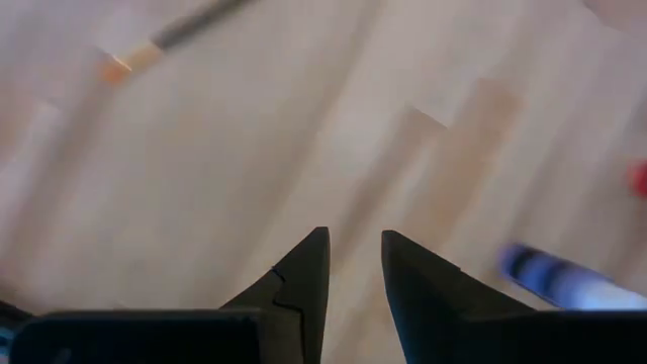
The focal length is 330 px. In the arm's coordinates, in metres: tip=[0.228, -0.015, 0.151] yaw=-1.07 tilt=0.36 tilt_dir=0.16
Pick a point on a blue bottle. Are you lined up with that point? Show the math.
Blue bottle: pixel (556, 280)
Where the gripper would land: (316, 206)
Error right in the picture ≈ 0.159 m
Error up in the picture ≈ -0.048 m
Picture right, in the arm's axes = (cos(yaw), sin(yaw)) = (cos(-1.07), sin(-1.07)) = (0.480, -0.877)
Picture up, in the arm's axes = (-sin(yaw), cos(yaw)) = (0.877, 0.480)
Move = error right * picture right + error up * picture up = 0.159 * (0.480, -0.877) + (-0.048) * (0.877, 0.480) = (0.034, -0.162) m
New position = tip + move = (0.228, -0.015) + (0.034, -0.162) = (0.262, -0.177) m
Distance to move = sqrt(0.034^2 + (-0.162)^2) = 0.166 m
Lined up (within 0.02 m)? 0.166 >= 0.02, so no
